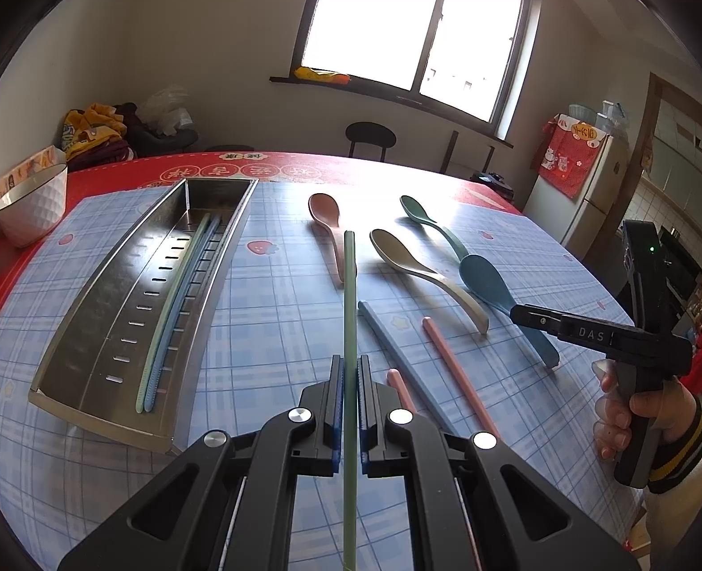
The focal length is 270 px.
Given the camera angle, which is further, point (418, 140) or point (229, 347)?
point (418, 140)

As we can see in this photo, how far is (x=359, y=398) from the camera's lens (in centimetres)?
9.4

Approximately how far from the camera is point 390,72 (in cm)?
115.0

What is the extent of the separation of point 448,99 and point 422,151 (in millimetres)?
445

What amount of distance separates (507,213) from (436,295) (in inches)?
19.02

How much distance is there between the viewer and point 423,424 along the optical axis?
0.237 feet

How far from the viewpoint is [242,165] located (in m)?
0.434

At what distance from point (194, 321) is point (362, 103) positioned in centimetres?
135.1

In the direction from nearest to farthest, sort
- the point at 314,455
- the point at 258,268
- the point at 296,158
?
the point at 314,455 < the point at 258,268 < the point at 296,158

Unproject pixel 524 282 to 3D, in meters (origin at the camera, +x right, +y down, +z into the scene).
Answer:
(0.236, -0.006, 0.321)

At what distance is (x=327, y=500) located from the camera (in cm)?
10.3

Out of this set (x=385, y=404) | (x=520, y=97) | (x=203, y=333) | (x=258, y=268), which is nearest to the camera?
(x=385, y=404)

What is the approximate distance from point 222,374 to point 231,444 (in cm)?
9.5

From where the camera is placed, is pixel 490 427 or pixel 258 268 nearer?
pixel 490 427

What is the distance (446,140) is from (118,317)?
5.477 ft

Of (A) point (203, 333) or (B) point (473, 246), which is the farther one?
(B) point (473, 246)

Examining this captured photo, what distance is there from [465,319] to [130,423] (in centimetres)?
26.6

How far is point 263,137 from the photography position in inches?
42.65

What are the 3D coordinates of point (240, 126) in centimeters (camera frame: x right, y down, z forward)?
(-49.5, -71.7, 101.1)

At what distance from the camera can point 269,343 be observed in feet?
0.561

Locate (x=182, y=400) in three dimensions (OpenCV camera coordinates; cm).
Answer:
(-7.4, 5.0, 9.6)

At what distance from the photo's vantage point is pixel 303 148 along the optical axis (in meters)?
1.182

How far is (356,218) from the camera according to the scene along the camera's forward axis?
0.343 metres
